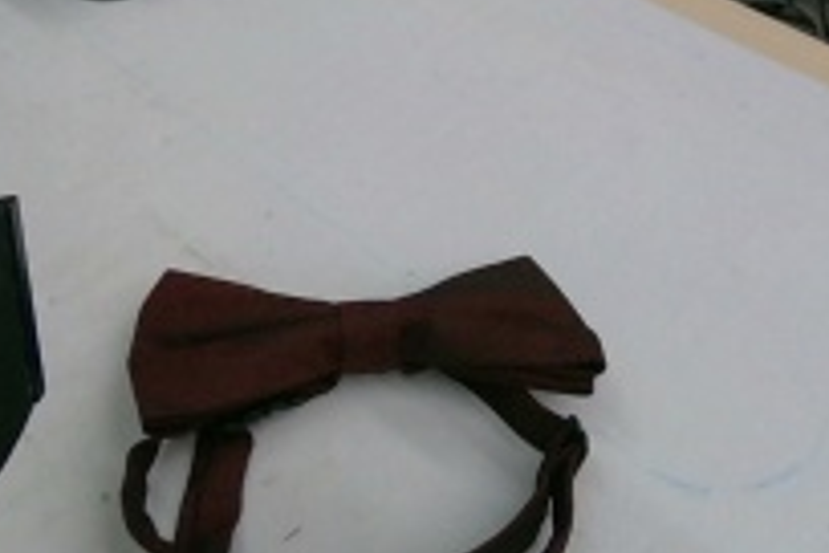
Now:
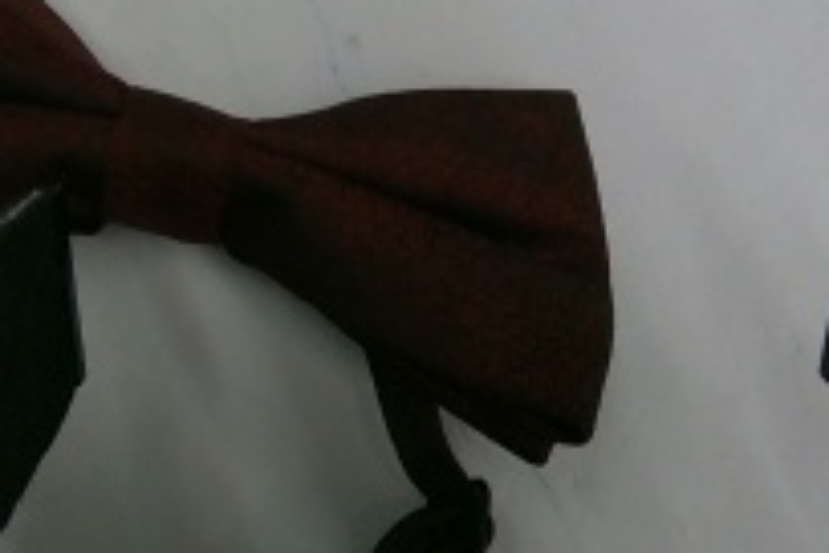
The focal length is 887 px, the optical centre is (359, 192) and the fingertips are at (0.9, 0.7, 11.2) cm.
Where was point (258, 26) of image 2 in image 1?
[362, 279]
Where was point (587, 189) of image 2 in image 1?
[556, 291]
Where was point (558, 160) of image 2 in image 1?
[535, 283]
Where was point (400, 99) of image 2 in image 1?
[453, 279]
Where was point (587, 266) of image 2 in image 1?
[574, 317]
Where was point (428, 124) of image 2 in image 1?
[470, 284]
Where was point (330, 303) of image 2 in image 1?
[461, 364]
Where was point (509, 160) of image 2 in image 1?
[514, 288]
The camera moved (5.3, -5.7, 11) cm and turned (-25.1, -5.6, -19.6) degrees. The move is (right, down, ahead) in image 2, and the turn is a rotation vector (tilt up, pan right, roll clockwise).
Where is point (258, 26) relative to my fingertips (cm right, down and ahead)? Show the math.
Match in image 1: (362, 279)
Lens distortion: small
With the camera's turn undone = (362, 279) rotated by (25.1, 5.6, 19.6) degrees = (490, -103)
Shift in x = 490 - 258 = 232 px
Pixels from centre = 490 - 359 = 131 px
Depth = (focal length × move right - pixels from centre × move ahead) / shift = (887 × 5.3 - 131 × 11) / 232 = (4701.1 - 1441) / 232 = 3260.1 / 232 = 14.1 cm
Right of the camera = (x - centre x) × depth / focal length = (258 - 359) × 14.1 / 887 = -1.6 cm
Down from the camera = (y - centre y) × depth / focal length = (26 - 192) × 14.1 / 887 = -2.6 cm
From the fingertips = (right, down, depth) - fingertips = (-1.6, -2.6, 14.1) - (0.9, 0.7, 11.2) = (-2.5, -3.3, 2.9) cm
Between the fingers? no
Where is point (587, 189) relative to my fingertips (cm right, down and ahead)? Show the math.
Match in image 1: (556, 291)
Lens distortion: small
With the camera's turn undone = (556, 291) rotated by (25.1, 5.6, 19.6) degrees = (678, -21)
Shift in y = -21 - 189 = -210 px
Pixels from centre = -21 - 192 = -213 px
Depth = (focal length × move down - pixels from centre × move ahead) / shift = (887 × (-5.7) - (-213) × 11) / (-210) = (-5055.9 - (-2343)) / (-210) = -2712.9 / (-210) = 12.9 cm
Right of the camera = (x - centre x) × depth / focal length = (587 - 359) × 12.9 / 887 = 3.3 cm
Down from the camera = (y - centre y) × depth / focal length = (189 - 192) × 12.9 / 887 = 0.0 cm
From the fingertips = (right, down, depth) - fingertips = (3.3, 0.0, 12.9) - (0.9, 0.7, 11.2) = (2.4, -0.7, 1.7) cm
Between the fingers? no
